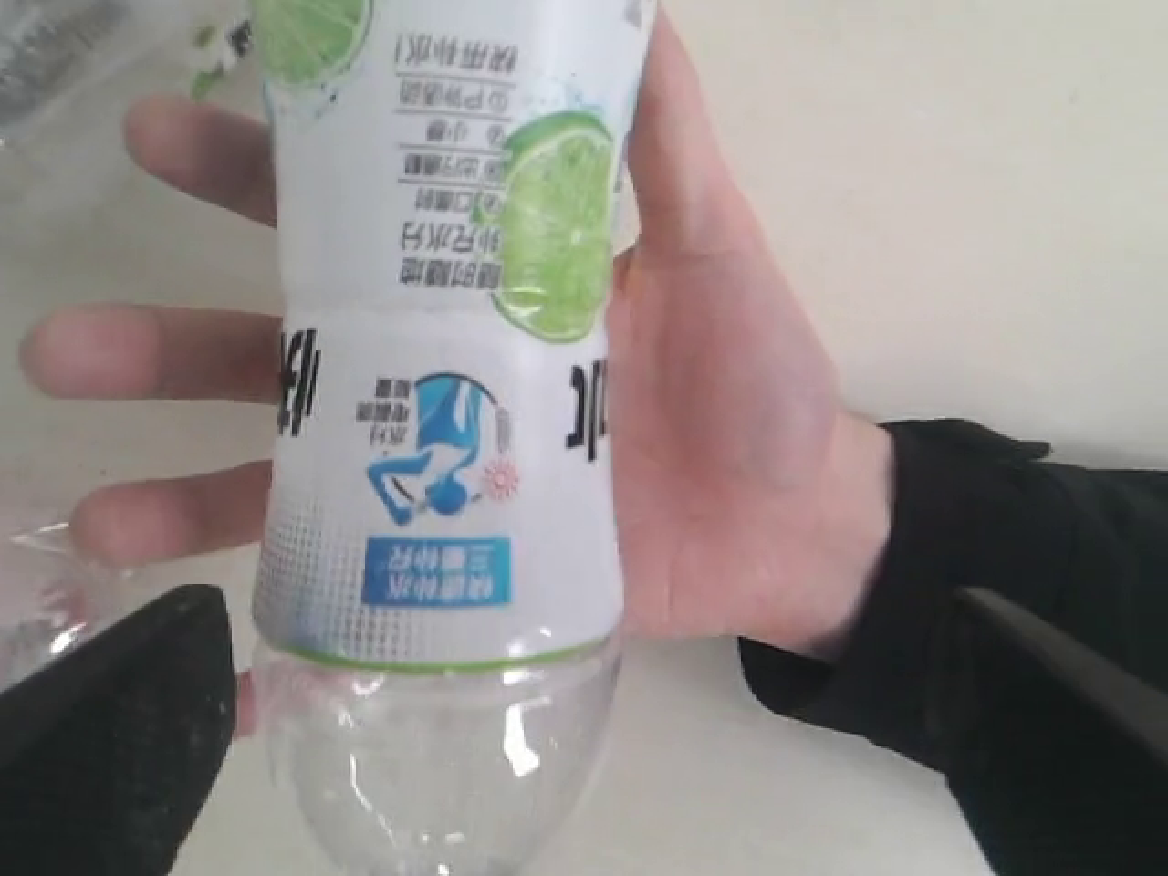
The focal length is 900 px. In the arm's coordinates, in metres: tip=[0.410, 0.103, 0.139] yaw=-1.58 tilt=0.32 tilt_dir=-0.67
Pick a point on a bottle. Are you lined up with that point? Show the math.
Bottle: pixel (440, 601)
Where the gripper would land: (577, 641)
Offset right in the picture ~ -0.018 m
Offset up in the picture ~ 0.008 m
Picture right, in the arm's axes = (cos(yaw), sin(yaw)) = (cos(-1.58), sin(-1.58)) = (-0.009, -1.000)
Picture up, in the arm's axes = (-sin(yaw), cos(yaw)) = (1.000, -0.009)
Move = offset right * picture right + offset up * picture up = -0.018 * (-0.009, -1.000) + 0.008 * (1.000, -0.009) = (0.008, 0.018) m
Target = tip + move = (0.410, 0.103) + (0.008, 0.018) = (0.418, 0.121) m
Distance to move = sqrt(0.008**2 + 0.018**2) = 0.01970 m
Lined up (within 0.02 m)? 0.01970 < 0.02, so yes
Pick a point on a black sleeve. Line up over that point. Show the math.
Black sleeve: pixel (1004, 530)
Where the gripper would land: (577, 641)
Offset right in the picture ~ 0.116 m
Offset up in the picture ~ -0.005 m, ignoring height (the point only appears above the landing spot because of the viewpoint)
Picture right, in the arm's axes = (cos(yaw), sin(yaw)) = (cos(-1.58), sin(-1.58)) = (-0.009, -1.000)
Picture up, in the arm's axes = (-sin(yaw), cos(yaw)) = (1.000, -0.009)
Move = offset right * picture right + offset up * picture up = 0.116 * (-0.009, -1.000) + (-0.005) * (1.000, -0.009) = (-0.006, -0.116) m
Target = tip + move = (0.410, 0.103) + (-0.006, -0.116) = (0.404, -0.013) m
Distance to move = sqrt((-0.006)**2 + (-0.116)**2) = 0.116 m
Lined up to begin with (within 0.02 m)? 0.116 >= 0.02, so no
